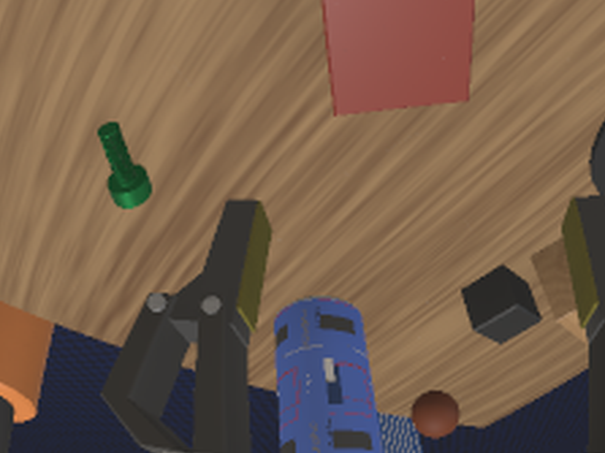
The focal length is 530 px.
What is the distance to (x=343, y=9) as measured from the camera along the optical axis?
13.6 centimetres

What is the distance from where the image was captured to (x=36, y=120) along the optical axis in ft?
0.698

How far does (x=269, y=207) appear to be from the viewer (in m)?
0.254

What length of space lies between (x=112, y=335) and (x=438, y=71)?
0.909 ft

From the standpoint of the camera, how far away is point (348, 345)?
11.20 inches

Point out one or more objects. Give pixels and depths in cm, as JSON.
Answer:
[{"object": "block", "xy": [397, 23], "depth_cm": 13.9}, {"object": "bolt", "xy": [126, 177], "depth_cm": 21.9}, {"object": "can", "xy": [326, 386], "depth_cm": 26.4}, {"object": "ball", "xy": [435, 413], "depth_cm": 39.0}, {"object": "cube", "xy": [500, 305], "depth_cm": 28.2}]

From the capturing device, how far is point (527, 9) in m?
0.178

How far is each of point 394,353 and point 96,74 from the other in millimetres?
268

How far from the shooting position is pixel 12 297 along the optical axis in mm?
307

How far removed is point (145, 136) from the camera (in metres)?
0.221

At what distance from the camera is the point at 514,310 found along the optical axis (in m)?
0.276

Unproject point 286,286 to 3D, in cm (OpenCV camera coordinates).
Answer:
(-1.0, 3.3, 30.0)

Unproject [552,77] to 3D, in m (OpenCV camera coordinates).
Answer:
(0.104, -0.063, 0.201)
